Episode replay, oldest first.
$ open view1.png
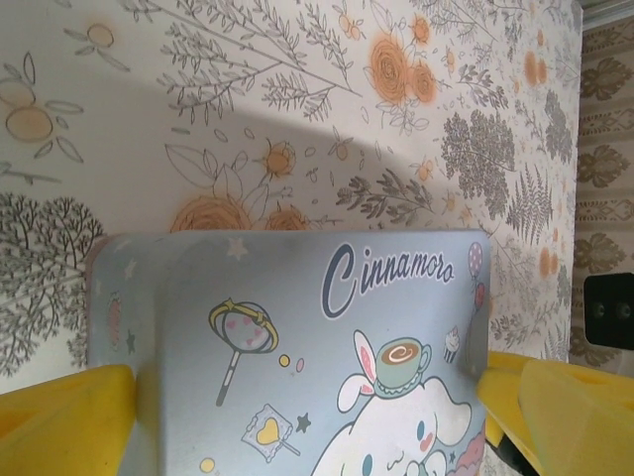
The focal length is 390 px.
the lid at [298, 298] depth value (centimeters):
11.1
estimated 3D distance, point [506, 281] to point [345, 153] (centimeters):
27.2
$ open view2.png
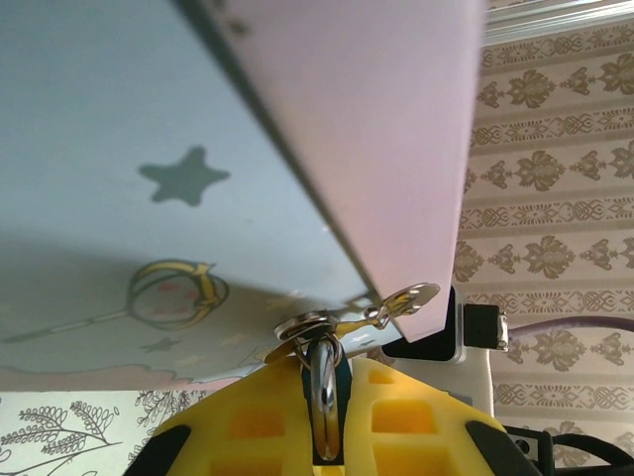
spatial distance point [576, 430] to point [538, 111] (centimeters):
50.1
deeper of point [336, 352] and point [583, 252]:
point [583, 252]
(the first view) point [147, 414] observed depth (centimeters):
9.1
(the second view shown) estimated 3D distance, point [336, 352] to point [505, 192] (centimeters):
64.4
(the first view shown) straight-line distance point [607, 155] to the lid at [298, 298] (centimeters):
69.1
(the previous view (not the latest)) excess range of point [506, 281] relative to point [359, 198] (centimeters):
16.7
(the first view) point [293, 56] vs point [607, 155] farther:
point [607, 155]
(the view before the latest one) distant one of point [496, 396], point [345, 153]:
point [345, 153]
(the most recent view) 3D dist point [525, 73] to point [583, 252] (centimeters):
31.3
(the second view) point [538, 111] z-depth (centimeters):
63.5
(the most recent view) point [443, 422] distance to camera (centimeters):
6.4
